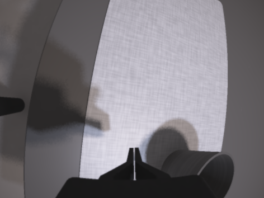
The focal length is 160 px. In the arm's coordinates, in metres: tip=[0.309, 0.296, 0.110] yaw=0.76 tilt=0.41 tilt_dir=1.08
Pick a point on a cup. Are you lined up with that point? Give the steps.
Cup: pixel (211, 173)
Going straight down, the gripper lands at: (117, 142)
Error right in the picture ≈ 0.132 m
Error up in the picture ≈ -0.063 m
Picture right, in the arm's axes = (cos(yaw), sin(yaw)) = (cos(0.76), sin(0.76)) = (0.725, 0.689)
Picture up, in the arm's axes = (-sin(yaw), cos(yaw)) = (-0.689, 0.725)
Move = error right × picture right + error up × picture up = 0.132 × (0.725, 0.689) + (-0.063) × (-0.689, 0.725) = (0.139, 0.045) m
Goal = tip + move = (0.309, 0.296) + (0.139, 0.045) = (0.448, 0.341) m
Distance to move = √(0.139² + 0.045²) = 0.146 m
Lined up (within 0.02 m)? 0.146 ≥ 0.02, so no
